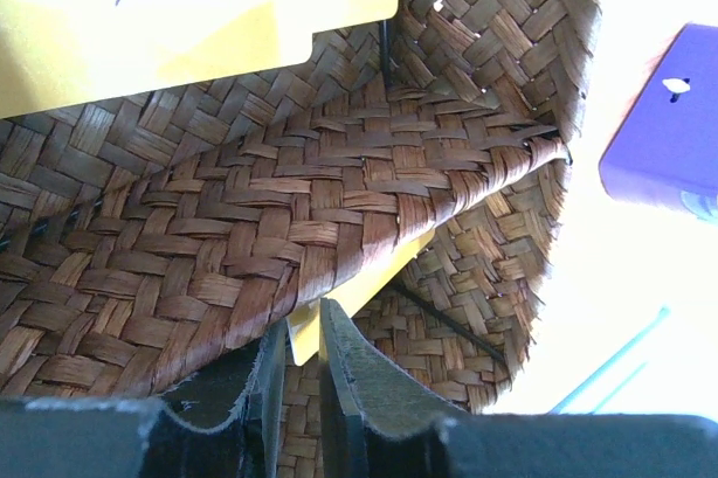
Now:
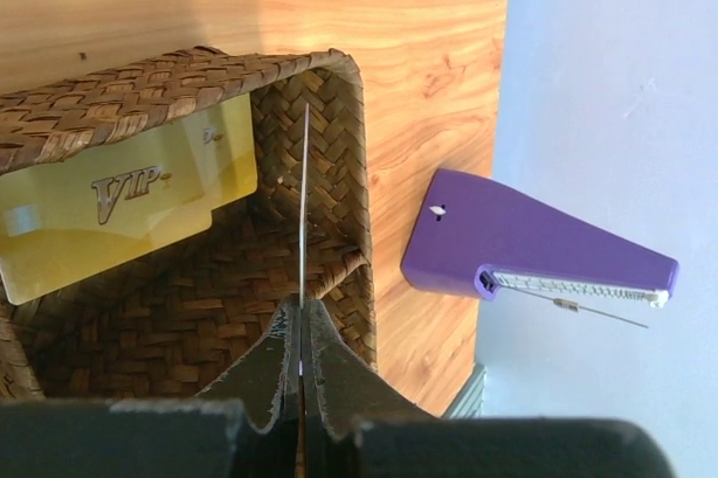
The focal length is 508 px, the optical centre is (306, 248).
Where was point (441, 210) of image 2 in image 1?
[682, 86]
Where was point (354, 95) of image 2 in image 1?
out of view
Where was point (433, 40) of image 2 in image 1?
out of view
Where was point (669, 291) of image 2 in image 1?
out of view
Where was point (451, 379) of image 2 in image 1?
[628, 320]
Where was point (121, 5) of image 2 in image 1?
out of view
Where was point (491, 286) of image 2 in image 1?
out of view
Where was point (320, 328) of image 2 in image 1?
on the gripper
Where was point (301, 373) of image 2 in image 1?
on the gripper
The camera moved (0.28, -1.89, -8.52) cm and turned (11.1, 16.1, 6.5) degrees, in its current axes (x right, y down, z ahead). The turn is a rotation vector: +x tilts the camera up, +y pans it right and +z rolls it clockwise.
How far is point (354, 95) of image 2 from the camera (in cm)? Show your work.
Match in image 1: out of view, so can't triangulate
Depth ≈ 20.2 cm
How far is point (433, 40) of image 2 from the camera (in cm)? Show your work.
Match in image 1: out of view, so can't triangulate
Depth ≈ 40.9 cm
